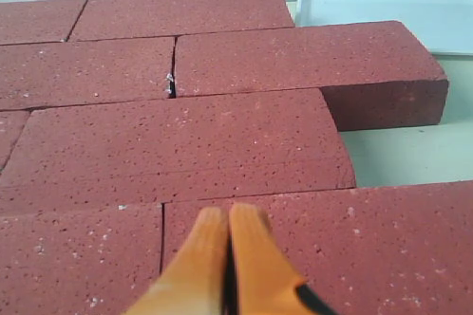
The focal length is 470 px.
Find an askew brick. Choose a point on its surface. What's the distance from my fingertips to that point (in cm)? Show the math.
Where the fingertips would meet: at (230, 240), depth ≈ 12.0 cm
Askew brick: at (248, 9), depth ≈ 52.9 cm
Forward = object depth − fingertip depth = 52.9 − 12.0 = 40.9 cm
Right of the fingertips ≈ 1.8 cm
Down from the fingertips ≈ -15.4 cm
Total distance = √(forward² + right² + down²) = √(40.9² + 1.8² + (-15.4)²) = 43.7 cm
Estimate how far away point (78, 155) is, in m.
0.335
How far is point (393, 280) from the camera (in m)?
0.242
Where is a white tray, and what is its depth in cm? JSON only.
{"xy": [455, 22], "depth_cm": 58.6}
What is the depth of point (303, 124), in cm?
35.1
